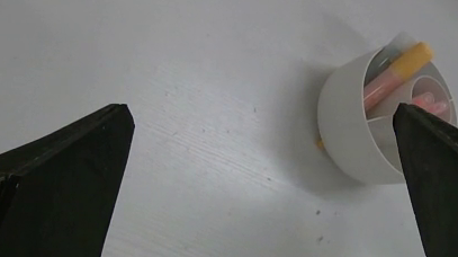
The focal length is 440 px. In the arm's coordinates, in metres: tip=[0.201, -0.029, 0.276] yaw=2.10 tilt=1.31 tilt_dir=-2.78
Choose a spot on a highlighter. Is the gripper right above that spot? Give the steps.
Highlighter: at (418, 55)
Spot straight below the gripper: (100, 185)
Offset right in the picture ≈ 0.265 m
Offset up in the picture ≈ 0.129 m
Picture right, in the arm's axes = (cos(yaw), sin(yaw)) = (cos(2.10), sin(2.10)) = (-0.505, 0.863)
Picture up, in the arm's axes = (-sin(yaw), cos(yaw)) = (-0.863, -0.505)
Move = offset right × picture right + offset up × picture up = 0.265 × (-0.505, 0.863) + 0.129 × (-0.863, -0.505) = (-0.245, 0.164) m
New position = tip + move = (0.201, -0.029) + (-0.245, 0.164) = (-0.044, 0.135) m
Distance to move = √((-0.245)² + 0.164²) = 0.295 m
Lined up (within 0.02 m)? 0.295 ≥ 0.02, so no
